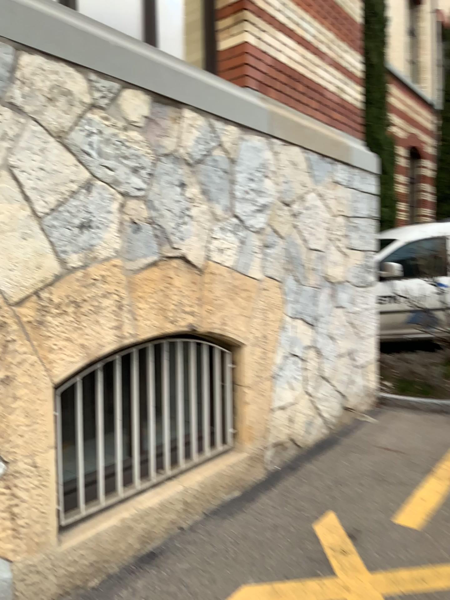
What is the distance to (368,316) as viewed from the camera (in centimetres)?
433

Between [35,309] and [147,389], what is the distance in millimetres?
882

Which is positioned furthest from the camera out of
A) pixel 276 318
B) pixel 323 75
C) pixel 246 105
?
pixel 323 75

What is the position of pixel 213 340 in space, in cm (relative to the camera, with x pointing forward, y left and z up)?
(283, 6, -26)

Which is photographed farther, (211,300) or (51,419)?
(211,300)

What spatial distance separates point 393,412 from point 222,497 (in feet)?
7.49

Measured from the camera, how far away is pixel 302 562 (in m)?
2.32

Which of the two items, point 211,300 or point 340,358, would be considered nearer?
point 211,300

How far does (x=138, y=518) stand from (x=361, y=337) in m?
2.56

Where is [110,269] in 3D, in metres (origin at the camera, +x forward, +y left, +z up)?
(2.20, 0.51, 0.11)

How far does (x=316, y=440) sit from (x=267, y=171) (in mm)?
1984

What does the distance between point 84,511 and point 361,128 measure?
3.79m

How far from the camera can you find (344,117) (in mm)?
4141

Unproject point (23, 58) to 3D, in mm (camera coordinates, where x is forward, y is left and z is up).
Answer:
(1879, 759, 889)

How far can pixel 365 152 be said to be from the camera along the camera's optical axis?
4.30m

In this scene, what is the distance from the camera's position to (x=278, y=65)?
3428 millimetres

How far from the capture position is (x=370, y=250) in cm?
443

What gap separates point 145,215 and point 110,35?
818 millimetres

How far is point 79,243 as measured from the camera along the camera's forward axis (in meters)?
2.08

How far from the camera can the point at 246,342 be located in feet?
9.81

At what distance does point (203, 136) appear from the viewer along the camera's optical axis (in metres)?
2.68

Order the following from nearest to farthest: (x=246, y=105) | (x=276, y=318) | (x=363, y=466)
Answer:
(x=246, y=105) → (x=276, y=318) → (x=363, y=466)

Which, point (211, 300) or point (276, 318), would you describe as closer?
point (211, 300)
